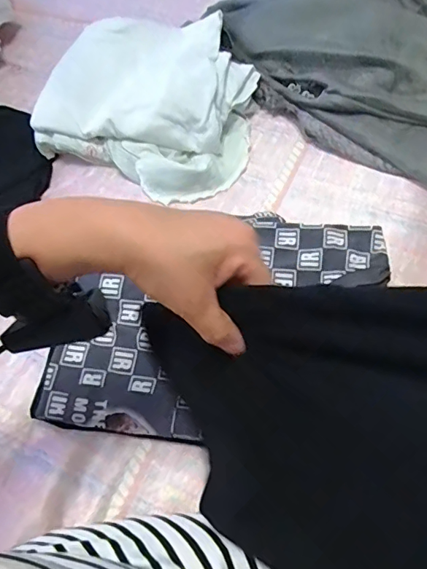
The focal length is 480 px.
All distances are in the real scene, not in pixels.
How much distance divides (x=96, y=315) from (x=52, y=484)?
281mm

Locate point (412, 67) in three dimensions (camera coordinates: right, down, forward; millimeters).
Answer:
(282, -309, 676)

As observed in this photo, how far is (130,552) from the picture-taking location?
40.2 cm

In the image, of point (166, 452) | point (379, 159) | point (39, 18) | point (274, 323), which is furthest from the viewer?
point (39, 18)

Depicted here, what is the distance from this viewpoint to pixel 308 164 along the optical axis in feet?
2.247

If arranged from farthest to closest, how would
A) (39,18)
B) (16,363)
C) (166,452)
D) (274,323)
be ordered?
(39,18) → (16,363) → (166,452) → (274,323)

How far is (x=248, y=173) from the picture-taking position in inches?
26.68

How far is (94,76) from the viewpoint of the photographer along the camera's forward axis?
701 millimetres

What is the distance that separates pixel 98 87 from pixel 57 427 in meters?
0.470

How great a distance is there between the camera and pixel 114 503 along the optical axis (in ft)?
1.672

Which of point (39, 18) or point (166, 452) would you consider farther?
point (39, 18)

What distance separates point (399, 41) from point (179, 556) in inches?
27.65

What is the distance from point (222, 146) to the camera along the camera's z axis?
704mm

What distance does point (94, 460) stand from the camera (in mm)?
521

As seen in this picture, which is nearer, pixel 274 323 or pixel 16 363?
pixel 274 323

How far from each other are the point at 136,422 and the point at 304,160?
0.430 metres

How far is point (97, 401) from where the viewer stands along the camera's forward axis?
0.510 meters

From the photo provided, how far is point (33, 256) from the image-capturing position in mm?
276

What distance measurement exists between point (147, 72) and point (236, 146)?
17.3cm

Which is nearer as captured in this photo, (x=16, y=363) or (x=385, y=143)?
(x=16, y=363)

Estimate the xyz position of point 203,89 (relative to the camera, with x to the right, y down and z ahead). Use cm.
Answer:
(-1.4, -26.9, 66.2)

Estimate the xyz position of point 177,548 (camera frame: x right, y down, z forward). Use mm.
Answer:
(-31, 226, 405)

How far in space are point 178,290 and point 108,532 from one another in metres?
0.270
